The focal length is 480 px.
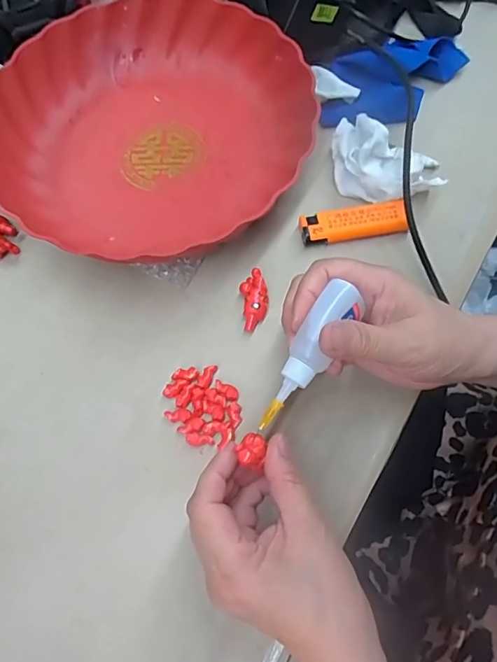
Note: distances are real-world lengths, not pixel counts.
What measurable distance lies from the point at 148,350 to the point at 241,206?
132 millimetres

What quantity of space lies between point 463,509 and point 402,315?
0.111 metres

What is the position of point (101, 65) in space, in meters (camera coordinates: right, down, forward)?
(-0.128, -0.232, 0.423)

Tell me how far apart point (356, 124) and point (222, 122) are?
0.109 m

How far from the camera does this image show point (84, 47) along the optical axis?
16.21 inches

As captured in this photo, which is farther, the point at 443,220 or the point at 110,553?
the point at 443,220

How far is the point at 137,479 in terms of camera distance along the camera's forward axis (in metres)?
0.312

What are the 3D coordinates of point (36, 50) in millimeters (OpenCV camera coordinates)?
(-172, -228, 394)

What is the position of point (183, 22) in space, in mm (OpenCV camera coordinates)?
(-56, -265, 417)

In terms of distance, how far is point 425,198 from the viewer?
373mm

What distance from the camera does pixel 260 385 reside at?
0.328 m

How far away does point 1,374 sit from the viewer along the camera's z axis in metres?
0.343

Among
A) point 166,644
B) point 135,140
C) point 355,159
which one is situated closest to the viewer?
point 166,644

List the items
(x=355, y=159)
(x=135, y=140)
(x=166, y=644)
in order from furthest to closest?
(x=135, y=140) > (x=355, y=159) > (x=166, y=644)

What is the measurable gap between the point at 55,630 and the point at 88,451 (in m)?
0.102

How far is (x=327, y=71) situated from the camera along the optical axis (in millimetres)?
406

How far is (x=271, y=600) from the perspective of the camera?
228 millimetres

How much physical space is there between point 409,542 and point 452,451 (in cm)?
8.3

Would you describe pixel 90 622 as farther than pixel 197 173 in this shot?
No

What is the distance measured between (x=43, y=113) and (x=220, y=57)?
0.157 m

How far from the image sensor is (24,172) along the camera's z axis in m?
0.381

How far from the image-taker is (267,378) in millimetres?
329
